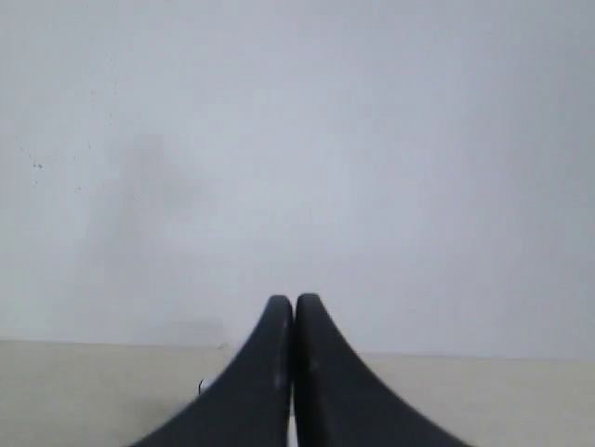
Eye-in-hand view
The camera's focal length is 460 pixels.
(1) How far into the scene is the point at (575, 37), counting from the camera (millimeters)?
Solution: 579
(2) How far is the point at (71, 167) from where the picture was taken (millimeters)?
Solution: 730
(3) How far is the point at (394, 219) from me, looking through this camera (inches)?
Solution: 27.0
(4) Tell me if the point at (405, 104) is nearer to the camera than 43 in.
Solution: Yes
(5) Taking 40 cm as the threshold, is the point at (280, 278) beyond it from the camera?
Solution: Yes
